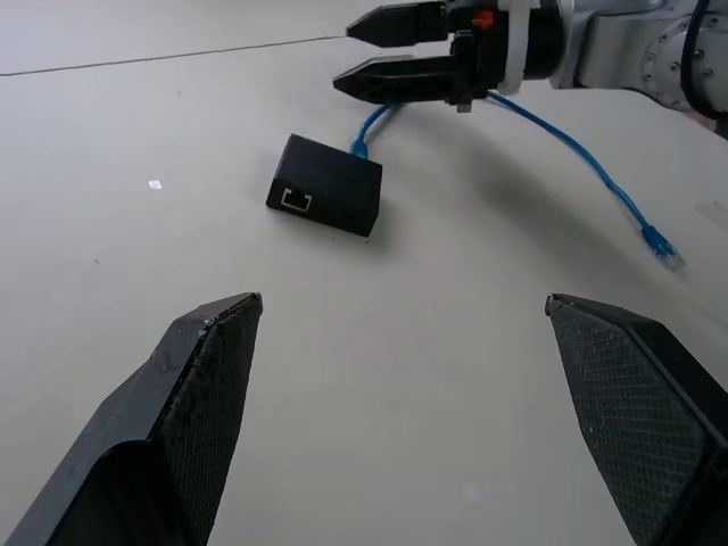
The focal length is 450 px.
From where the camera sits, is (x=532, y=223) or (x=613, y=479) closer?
(x=613, y=479)

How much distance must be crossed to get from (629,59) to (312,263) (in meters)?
0.23

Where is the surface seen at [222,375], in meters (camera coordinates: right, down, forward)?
(-0.024, 0.017, 0.077)

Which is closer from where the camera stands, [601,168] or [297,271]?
[297,271]

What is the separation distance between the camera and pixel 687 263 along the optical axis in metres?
0.35

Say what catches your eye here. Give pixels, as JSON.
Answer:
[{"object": "blue Ethernet cable", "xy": [579, 148]}]

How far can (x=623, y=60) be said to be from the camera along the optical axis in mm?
268

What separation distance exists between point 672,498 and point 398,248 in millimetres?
206

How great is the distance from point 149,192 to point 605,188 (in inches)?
14.35

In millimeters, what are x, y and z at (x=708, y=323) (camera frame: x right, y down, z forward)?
(241, 34, 310)

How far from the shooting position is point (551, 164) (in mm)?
386

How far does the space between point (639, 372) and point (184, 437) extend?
0.07 meters

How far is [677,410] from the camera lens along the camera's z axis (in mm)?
61

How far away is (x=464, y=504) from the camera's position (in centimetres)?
16.8

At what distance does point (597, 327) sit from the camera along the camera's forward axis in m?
0.08

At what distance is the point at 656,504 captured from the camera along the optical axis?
0.06 meters

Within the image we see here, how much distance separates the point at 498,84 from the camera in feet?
0.90

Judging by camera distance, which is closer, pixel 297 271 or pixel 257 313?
pixel 257 313
